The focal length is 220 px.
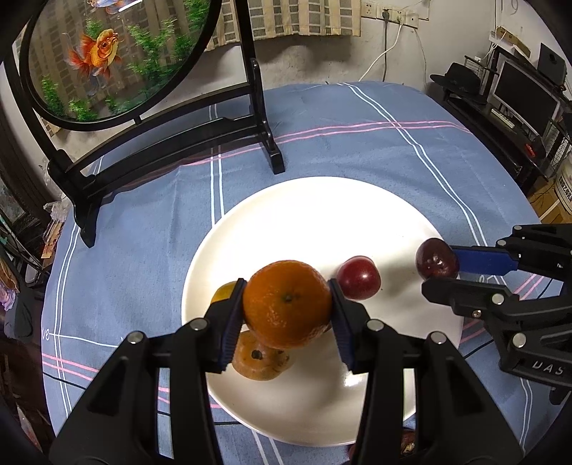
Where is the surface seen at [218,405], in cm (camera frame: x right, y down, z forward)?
(-6.1, 16.3, 14.3)

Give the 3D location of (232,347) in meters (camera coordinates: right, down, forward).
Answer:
(-0.022, 0.050, 0.080)

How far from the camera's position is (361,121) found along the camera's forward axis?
0.329 meters

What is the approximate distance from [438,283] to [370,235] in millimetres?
124

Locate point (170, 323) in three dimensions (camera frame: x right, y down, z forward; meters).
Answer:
(-0.119, 0.100, 0.188)

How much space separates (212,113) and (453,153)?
469 mm

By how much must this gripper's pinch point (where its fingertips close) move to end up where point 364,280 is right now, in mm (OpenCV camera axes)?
(63, 8, 33)

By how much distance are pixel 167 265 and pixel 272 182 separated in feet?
0.559

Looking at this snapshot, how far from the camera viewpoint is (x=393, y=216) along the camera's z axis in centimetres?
21.4

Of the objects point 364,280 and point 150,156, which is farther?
point 150,156

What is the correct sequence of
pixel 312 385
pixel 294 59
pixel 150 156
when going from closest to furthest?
pixel 312 385 → pixel 150 156 → pixel 294 59

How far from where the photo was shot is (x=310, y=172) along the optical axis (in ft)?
0.943

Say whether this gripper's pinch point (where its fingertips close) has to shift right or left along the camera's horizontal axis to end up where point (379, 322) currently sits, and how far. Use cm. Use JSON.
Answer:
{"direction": "right", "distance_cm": 3.8}

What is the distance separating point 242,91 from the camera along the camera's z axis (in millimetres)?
252

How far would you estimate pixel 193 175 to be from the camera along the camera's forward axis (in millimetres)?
307

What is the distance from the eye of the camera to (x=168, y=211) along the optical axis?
0.268m

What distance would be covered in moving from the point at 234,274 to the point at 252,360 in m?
0.088

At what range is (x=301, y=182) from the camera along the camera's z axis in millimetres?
234

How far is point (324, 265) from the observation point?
0.686 feet

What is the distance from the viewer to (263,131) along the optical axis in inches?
11.43

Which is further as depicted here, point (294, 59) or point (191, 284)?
point (294, 59)

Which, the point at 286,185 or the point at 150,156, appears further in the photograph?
the point at 150,156

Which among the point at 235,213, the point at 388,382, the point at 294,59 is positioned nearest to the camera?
the point at 388,382

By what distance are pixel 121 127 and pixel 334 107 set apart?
954 millimetres

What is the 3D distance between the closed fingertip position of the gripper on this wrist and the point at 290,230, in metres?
0.103

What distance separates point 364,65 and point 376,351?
111.9 cm

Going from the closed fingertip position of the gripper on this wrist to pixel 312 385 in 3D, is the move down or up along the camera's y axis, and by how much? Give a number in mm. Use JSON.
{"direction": "down", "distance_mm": 99}
